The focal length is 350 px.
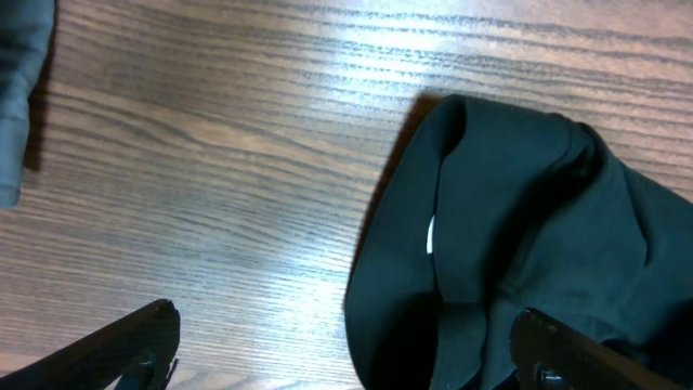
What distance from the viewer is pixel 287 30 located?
15.7 cm

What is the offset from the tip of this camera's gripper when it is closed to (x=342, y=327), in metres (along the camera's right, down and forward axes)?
(-0.003, 0.050, 0.130)

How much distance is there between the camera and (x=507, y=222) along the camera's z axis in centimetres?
19.4

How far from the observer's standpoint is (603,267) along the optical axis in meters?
0.198

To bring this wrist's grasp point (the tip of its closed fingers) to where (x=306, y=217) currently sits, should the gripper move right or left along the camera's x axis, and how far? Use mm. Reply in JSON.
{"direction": "left", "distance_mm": 22}

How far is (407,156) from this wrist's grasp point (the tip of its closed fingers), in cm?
10.6

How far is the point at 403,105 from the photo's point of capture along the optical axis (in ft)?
0.578

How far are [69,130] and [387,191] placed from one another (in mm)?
154

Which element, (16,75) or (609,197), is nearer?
(16,75)

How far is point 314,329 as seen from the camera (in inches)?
8.74

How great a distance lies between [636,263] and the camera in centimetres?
19.9

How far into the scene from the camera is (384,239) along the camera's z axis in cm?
19.6

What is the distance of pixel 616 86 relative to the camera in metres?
0.187

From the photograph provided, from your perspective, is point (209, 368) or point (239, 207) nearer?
point (239, 207)

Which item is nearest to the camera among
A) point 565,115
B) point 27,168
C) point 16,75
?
point 16,75

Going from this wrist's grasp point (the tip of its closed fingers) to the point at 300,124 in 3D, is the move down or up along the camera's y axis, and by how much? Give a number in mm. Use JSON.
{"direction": "up", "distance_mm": 69}

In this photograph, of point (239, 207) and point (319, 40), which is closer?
point (319, 40)

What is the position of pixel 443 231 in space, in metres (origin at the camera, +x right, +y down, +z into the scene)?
(0.052, 0.019, 0.192)

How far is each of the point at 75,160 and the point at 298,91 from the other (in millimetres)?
111

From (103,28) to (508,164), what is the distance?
195 mm

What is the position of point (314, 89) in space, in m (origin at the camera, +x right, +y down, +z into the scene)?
(-0.016, -0.051, 0.168)

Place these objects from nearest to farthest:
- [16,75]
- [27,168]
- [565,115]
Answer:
[16,75], [27,168], [565,115]

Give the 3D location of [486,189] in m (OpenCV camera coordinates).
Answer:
(0.073, -0.004, 0.185)

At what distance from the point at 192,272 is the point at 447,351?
0.149 m

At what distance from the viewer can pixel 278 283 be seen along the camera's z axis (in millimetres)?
206

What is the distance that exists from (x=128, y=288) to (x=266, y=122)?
0.403 ft

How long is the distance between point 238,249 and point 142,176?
2.40 inches
